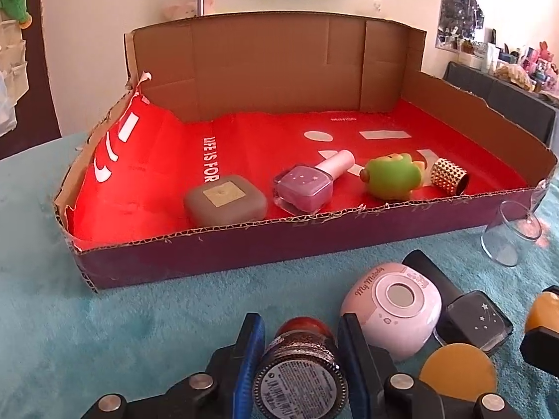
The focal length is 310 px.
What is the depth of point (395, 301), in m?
0.138
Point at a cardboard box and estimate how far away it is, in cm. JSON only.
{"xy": [211, 67], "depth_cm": 30.9}
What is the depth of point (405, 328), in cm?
12.8
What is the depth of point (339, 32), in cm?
31.6
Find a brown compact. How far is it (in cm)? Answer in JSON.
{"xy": [231, 199], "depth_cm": 19.4}
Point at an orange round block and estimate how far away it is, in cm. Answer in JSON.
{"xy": [458, 370], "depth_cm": 11.1}
